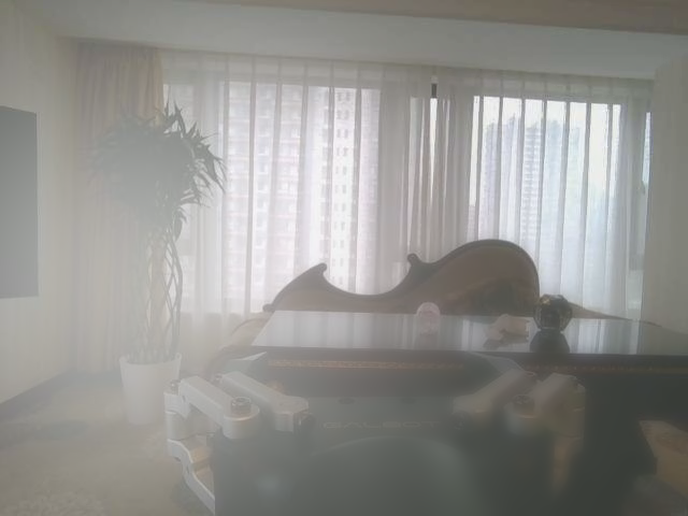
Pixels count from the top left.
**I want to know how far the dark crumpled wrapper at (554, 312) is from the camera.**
112 centimetres

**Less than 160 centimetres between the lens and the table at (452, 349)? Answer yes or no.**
yes

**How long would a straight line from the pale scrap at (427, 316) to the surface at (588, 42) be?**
221 centimetres

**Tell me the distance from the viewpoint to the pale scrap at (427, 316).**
116 centimetres

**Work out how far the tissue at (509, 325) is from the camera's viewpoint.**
112 centimetres

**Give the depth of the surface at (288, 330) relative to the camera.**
103 centimetres

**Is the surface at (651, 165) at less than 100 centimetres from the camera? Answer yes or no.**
no

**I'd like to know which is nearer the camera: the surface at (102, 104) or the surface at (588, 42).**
the surface at (588, 42)

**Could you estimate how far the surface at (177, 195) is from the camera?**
232 centimetres

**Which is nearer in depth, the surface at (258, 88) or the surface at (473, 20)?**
the surface at (473, 20)

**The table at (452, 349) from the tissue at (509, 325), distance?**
30 centimetres

